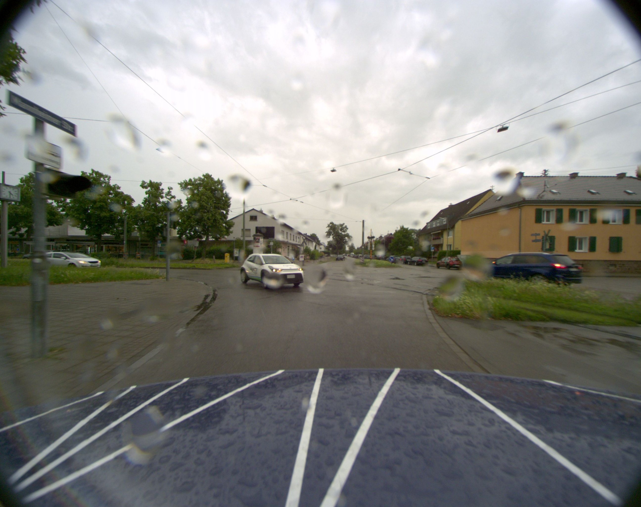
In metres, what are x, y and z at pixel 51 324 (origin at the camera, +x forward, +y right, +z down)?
(5.12, -6.14, 1.55)

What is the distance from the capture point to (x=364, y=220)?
33.3 metres

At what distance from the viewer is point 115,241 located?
40.0 metres

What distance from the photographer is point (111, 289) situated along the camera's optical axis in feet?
31.1

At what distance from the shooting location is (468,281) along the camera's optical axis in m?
9.95

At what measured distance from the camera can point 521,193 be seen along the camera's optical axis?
23.9 meters

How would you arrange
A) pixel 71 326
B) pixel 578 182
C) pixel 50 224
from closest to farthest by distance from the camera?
pixel 71 326
pixel 578 182
pixel 50 224

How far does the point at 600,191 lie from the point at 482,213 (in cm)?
1042

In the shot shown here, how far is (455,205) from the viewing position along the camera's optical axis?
168 ft

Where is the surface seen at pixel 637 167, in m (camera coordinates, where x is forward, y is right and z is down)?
(40.82, 57.21, -16.08)

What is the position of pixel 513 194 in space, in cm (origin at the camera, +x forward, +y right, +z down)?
(2491, 2124, -681)

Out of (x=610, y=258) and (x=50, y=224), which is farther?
(x=50, y=224)

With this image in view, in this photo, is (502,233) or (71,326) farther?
(502,233)

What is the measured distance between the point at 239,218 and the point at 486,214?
125ft

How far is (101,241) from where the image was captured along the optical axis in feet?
112

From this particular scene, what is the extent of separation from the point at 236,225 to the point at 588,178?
49.5 meters

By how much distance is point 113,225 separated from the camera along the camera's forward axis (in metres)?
33.4

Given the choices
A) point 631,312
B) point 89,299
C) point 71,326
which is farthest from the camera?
point 89,299

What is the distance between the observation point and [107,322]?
5.47 meters

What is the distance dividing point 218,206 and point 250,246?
10.4 meters

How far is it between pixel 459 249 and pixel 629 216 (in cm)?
1503

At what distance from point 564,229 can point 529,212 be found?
3.82m
